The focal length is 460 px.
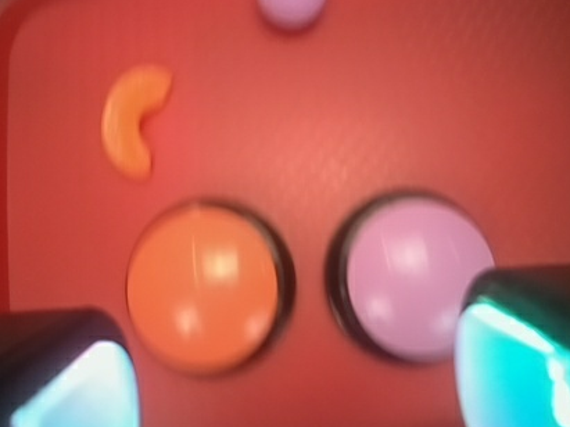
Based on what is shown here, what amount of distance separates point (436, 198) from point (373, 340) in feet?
0.262

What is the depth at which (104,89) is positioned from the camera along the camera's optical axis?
263mm

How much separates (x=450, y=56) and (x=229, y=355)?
8.15 inches

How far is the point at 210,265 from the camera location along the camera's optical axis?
0.756 ft

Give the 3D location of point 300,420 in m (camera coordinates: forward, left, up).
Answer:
(0.242, -0.008, -0.108)

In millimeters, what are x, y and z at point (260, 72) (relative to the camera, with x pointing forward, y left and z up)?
(262, 15, 82)

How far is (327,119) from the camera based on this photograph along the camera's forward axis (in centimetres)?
25.8

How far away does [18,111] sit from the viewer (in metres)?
0.263

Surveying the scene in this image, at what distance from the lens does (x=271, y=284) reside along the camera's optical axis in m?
0.231

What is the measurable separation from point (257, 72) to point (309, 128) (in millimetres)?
45

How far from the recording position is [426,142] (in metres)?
0.256

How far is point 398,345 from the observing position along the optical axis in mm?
226

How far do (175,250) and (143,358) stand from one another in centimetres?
6.3

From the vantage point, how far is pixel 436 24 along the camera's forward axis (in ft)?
0.861

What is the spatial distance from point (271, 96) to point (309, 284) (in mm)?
108

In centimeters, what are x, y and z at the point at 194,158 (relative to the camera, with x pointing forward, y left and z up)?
(25.8, 5.1, 3.1)

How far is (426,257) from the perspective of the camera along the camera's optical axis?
0.229 m

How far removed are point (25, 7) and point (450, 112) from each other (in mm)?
263
